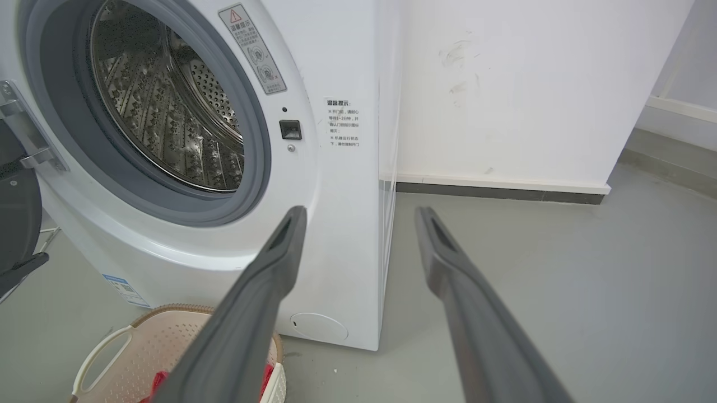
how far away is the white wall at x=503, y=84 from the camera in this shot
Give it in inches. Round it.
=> About 30 in.
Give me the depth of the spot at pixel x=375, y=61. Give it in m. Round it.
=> Looks like 0.23 m.
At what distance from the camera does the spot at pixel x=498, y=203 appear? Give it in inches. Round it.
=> 38 in.
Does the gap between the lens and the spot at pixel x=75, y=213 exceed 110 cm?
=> no
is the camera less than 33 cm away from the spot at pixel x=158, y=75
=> no
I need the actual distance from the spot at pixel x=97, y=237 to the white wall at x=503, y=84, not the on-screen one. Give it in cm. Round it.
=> That's roughly 100 cm.
